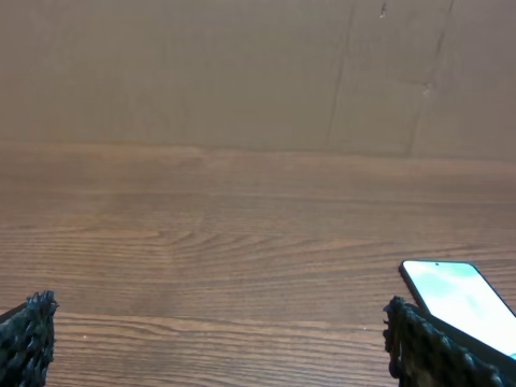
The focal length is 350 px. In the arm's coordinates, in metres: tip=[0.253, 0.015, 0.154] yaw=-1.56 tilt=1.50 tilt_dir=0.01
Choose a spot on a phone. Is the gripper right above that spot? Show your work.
Phone: at (452, 290)
Spot straight below the gripper: below the image
Gap right in the image ~ 0.222 m
Gap up in the image ~ 0.172 m
Image right, in the arm's axes = (cos(yaw), sin(yaw)) = (cos(-1.56), sin(-1.56)) = (0.011, -1.000)
Image up, in the arm's axes = (-sin(yaw), cos(yaw)) = (1.000, 0.011)
Move = gap right * image right + gap up * image up = 0.222 * (0.011, -1.000) + 0.172 * (1.000, 0.011) = (0.174, -0.220) m
Target = tip + move = (0.253, 0.015) + (0.174, -0.220) = (0.427, -0.205) m
Length of the move = sqrt(0.174**2 + (-0.220)**2) = 0.280 m
Lined up (within 0.02 m)? 0.280 >= 0.02, so no
